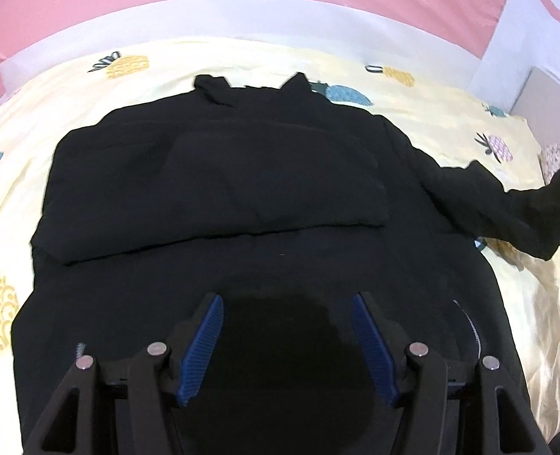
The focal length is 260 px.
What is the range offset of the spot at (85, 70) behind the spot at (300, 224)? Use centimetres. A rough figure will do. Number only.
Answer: 20
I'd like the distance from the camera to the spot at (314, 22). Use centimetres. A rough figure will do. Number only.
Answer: 54
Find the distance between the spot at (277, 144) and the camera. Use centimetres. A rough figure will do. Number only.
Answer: 27
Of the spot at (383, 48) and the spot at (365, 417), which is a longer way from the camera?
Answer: spot at (383, 48)
